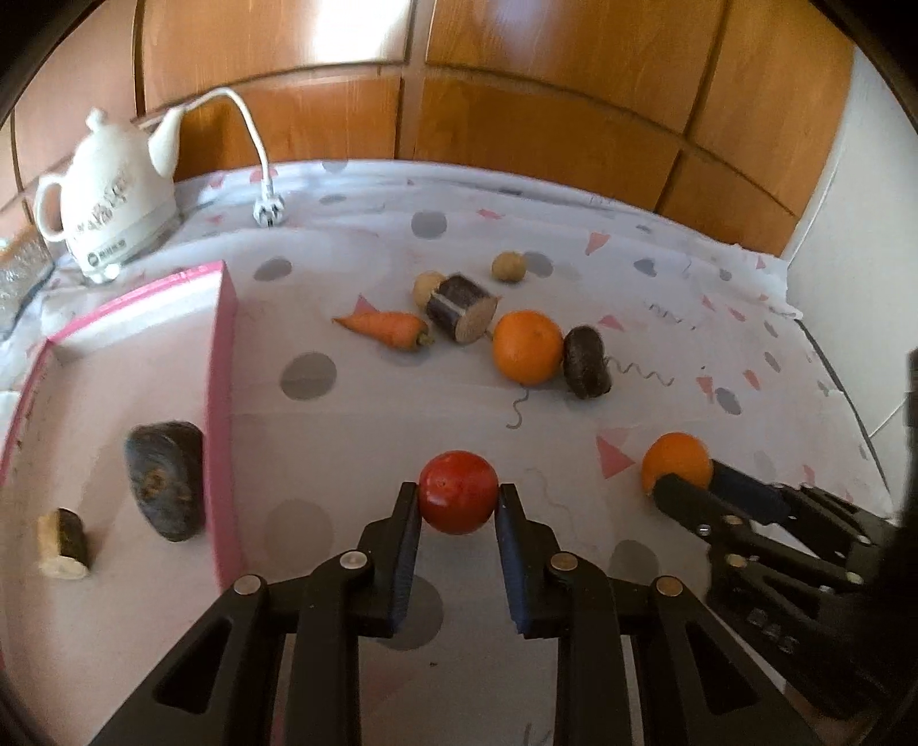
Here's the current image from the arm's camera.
(1) To bring the red tomato seen at (456, 491) to the pink tray seen at (221, 368), is the motion to the right or to the left in the image?
[a] left [b] right
Solution: [a]
(2) State whether the carrot lies to the right or left of the pink tray seen at (221, 368) as seen in the image.
[a] left [b] right
Solution: [b]
(3) Would a person carrying the cut dark cylinder over to the pink tray seen at (221, 368) have to move it toward the right or the left side of the photo?
[a] left [b] right
Solution: [a]
(4) From the red tomato seen at (456, 491), is the cut dark cylinder down or up in the frame?
[a] up [b] down
Solution: [a]
(5) To land on the pink tray seen at (221, 368), should the red tomato seen at (456, 491) move up or down on screen?
[a] up [b] down
Solution: [a]
